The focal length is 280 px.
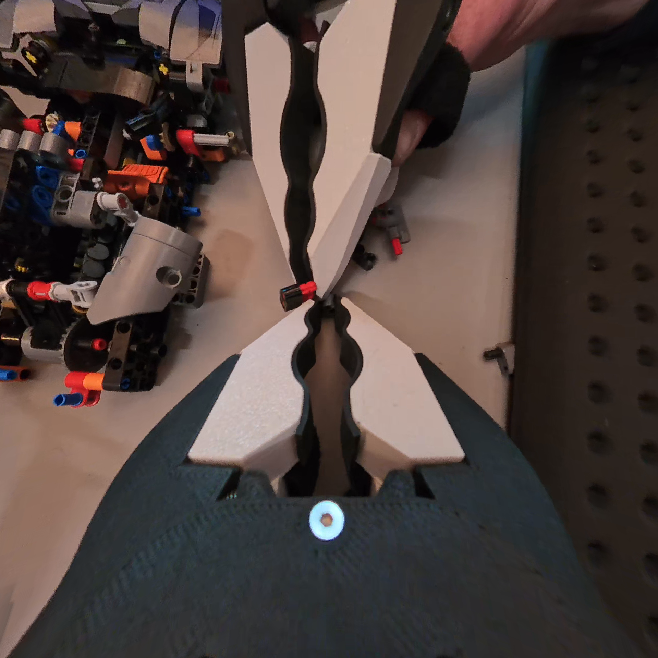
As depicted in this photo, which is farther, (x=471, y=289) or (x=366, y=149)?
(x=471, y=289)

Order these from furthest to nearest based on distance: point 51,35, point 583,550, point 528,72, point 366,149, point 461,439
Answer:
1. point 528,72
2. point 51,35
3. point 583,550
4. point 366,149
5. point 461,439

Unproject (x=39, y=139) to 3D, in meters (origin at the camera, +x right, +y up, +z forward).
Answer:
(-0.112, 0.073, 0.107)

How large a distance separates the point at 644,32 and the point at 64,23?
321 mm

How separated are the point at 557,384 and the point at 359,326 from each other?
0.101 m

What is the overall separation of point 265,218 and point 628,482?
218mm

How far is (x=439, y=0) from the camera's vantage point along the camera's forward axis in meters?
0.072

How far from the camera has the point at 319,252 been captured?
4.56 inches

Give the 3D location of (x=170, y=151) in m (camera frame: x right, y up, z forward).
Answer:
(-0.086, 0.096, 0.149)

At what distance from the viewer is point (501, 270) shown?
0.530 ft

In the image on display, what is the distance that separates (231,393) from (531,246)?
172 mm

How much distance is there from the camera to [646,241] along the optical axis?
143 mm

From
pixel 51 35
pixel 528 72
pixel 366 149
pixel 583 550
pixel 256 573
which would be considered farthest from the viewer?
pixel 528 72

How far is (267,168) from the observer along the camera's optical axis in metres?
0.116

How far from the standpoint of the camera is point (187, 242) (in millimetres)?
117

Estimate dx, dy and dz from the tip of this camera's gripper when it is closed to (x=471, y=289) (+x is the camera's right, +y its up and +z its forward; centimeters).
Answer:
(8.2, 0.7, 0.7)

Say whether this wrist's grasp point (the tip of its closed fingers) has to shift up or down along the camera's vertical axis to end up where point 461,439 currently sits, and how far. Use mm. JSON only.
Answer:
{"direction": "down", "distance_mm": 42}

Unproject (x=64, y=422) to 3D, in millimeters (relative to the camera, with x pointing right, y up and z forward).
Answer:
(-133, -47, 139)

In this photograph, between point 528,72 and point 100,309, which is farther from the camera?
point 528,72

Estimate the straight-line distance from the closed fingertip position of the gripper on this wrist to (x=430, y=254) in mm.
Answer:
67

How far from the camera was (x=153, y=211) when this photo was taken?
135mm

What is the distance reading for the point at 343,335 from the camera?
0.340 ft

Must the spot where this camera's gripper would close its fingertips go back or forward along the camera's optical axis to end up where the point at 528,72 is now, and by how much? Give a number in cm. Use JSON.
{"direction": "forward", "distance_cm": 3.8}

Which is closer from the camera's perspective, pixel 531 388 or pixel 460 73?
pixel 460 73

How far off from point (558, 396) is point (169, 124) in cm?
23.5

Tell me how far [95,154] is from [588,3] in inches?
9.95

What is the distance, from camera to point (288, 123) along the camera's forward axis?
108 millimetres
